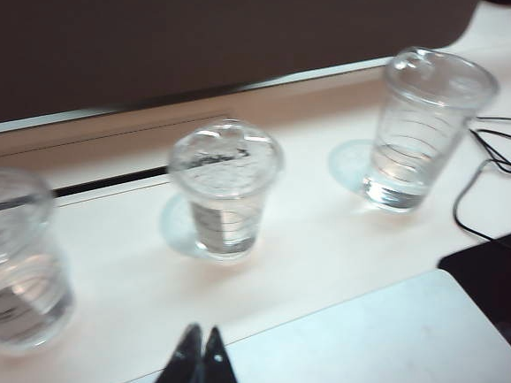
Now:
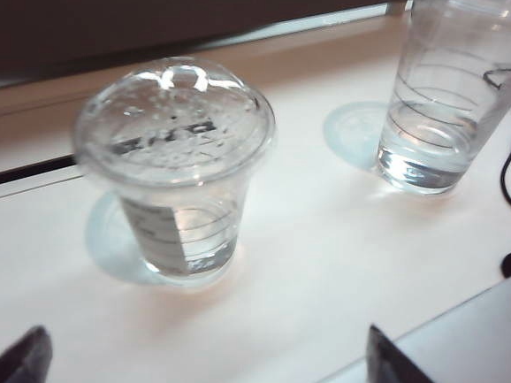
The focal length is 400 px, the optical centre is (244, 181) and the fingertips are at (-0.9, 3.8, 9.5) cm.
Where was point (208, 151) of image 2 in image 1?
[243, 180]
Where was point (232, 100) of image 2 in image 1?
[260, 149]
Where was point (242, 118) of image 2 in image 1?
[265, 160]
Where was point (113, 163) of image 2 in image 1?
[188, 181]
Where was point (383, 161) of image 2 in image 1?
[367, 186]
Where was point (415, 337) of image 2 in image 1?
[362, 299]
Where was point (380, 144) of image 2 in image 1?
[366, 174]
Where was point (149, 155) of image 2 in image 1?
[208, 179]
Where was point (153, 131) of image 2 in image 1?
[211, 166]
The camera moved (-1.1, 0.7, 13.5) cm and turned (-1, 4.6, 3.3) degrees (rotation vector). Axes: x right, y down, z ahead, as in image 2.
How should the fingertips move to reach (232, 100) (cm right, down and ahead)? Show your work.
Match in image 1: (260, 149)
Lens distortion: small
Without the rotation = (260, 149) rotated by (1, -4.6, -3.3) degrees = (226, 142)
Parallax in y = 142 - 100 = 42 px
Pixels from centre = 142 - 181 = -39 px
Depth = (focal length * move down - pixels from centre * move ahead) / parallax = (400 * 0.7 - (-39) * 13.5) / 42 = (280 - (-526.5)) / 42 = 806.5 / 42 = 19.2 cm
Right of the camera = (x - centre x) * depth / focal length = (232 - 244) * 19.2 / 400 = -0.6 cm
Down from the camera = (y - centre y) * depth / focal length = (100 - 181) * 19.2 / 400 = -3.9 cm
From the fingertips = (right, down, depth) - fingertips = (-0.6, -3.9, 19.2) - (-0.9, 3.8, 9.5) = (0.3, -7.7, 9.7) cm
Is that point where the fingertips would close? no
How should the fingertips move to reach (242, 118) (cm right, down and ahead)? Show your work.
Match in image 1: (265, 160)
Lens distortion: small
Without the rotation = (265, 160) rotated by (1, -4.6, -3.3) degrees = (231, 153)
Parallax in y = 153 - 118 = 35 px
Pixels from centre = 153 - 181 = -28 px
Depth = (focal length * move down - pixels from centre * move ahead) / parallax = (400 * 0.7 - (-28) * 13.5) / 35 = (280 - (-378)) / 35 = 658 / 35 = 18.8 cm
Right of the camera = (x - centre x) * depth / focal length = (242 - 244) * 18.8 / 400 = -0.1 cm
Down from the camera = (y - centre y) * depth / focal length = (118 - 181) * 18.8 / 400 = -3.0 cm
From the fingertips = (right, down, depth) - fingertips = (-0.1, -3.0, 18.8) - (-0.9, 3.8, 9.5) = (0.8, -6.8, 9.3) cm
Is that point where the fingertips would close? no
